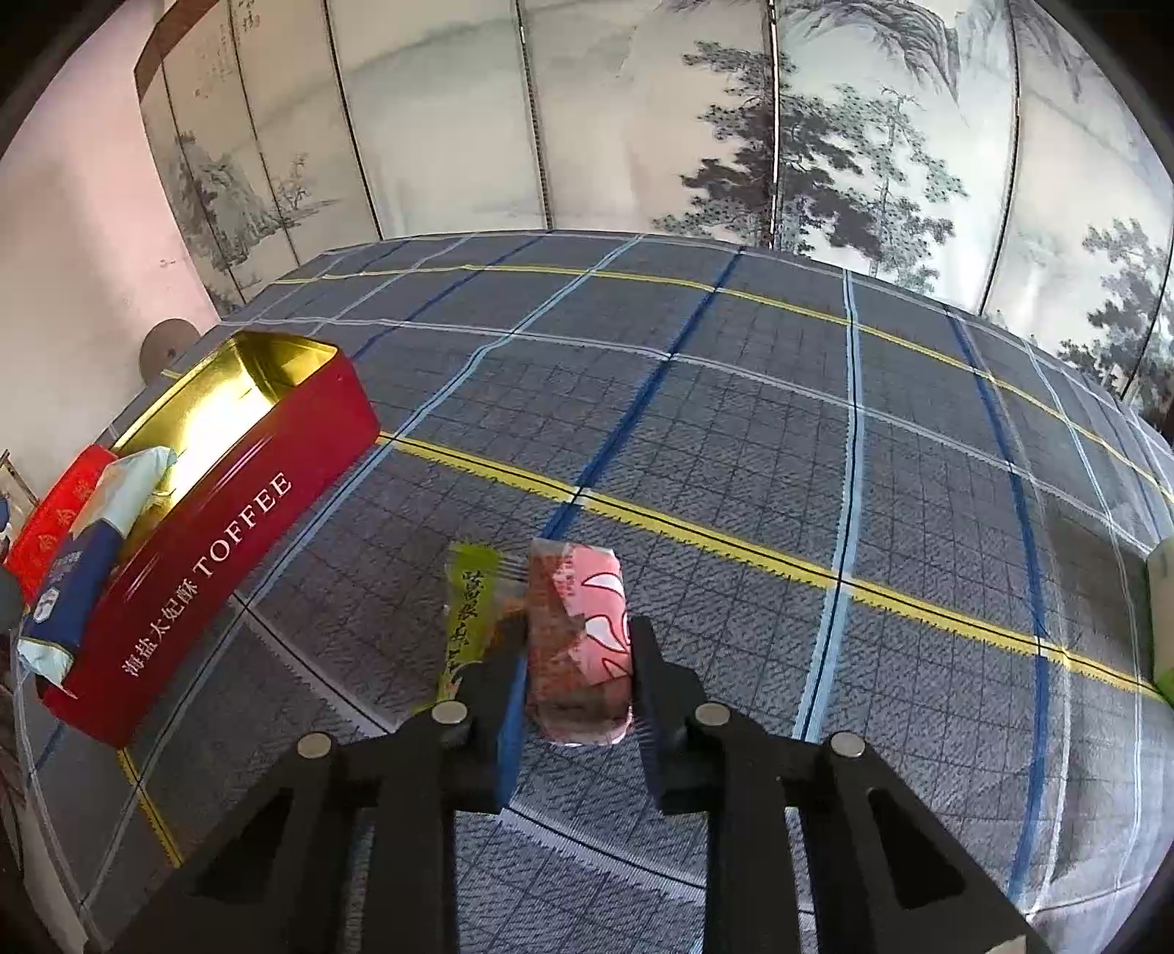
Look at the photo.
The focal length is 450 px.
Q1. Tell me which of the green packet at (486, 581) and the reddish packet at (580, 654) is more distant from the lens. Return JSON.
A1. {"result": "green packet"}

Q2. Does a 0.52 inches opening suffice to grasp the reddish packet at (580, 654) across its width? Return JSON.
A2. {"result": false}

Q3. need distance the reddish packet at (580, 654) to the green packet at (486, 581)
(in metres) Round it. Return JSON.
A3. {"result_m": 0.05}

